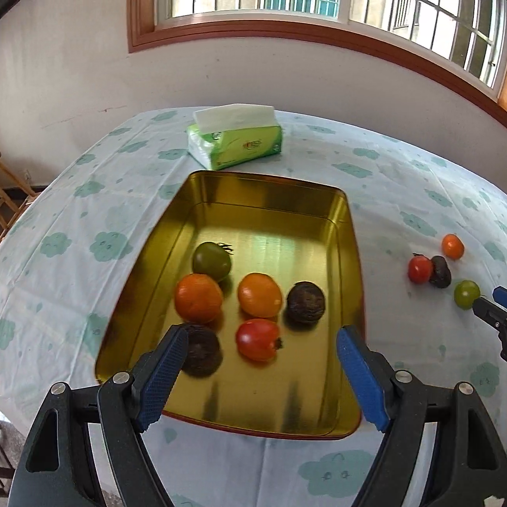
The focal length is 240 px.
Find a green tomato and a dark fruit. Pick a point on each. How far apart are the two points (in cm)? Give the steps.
Green tomato: pixel (210, 259), depth ≈ 20.2 cm
Dark fruit: pixel (305, 298), depth ≈ 19.2 cm
Gap across the image ≈ 8.6 cm
Depth gap = 20.2 - 19.2 = 1.0 cm
Straight-line distance = √(gap across the image² + depth gap²) = √(8.6² + 1.0²) = 8.7 cm
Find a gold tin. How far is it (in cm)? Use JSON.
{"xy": [288, 229], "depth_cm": 26.9}
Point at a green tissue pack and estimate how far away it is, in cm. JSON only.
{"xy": [227, 136], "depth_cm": 30.7}
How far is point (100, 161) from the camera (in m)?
0.37
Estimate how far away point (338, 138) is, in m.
0.45
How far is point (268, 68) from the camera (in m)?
0.59
